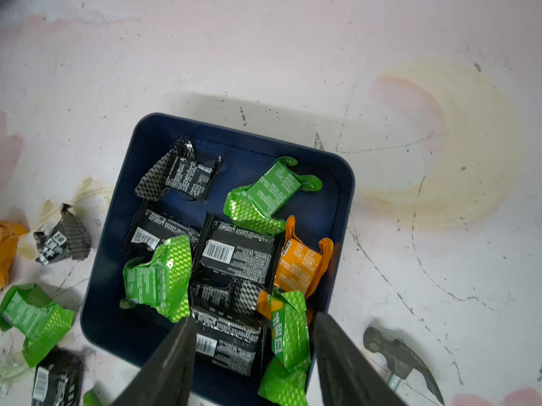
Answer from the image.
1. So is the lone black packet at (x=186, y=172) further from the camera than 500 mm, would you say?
nope
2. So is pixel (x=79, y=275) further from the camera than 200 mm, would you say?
yep
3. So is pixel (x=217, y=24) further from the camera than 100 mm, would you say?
yep
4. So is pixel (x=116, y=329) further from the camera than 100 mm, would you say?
yep
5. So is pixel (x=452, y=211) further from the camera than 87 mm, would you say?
yep
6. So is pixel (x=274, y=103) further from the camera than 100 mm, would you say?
yep
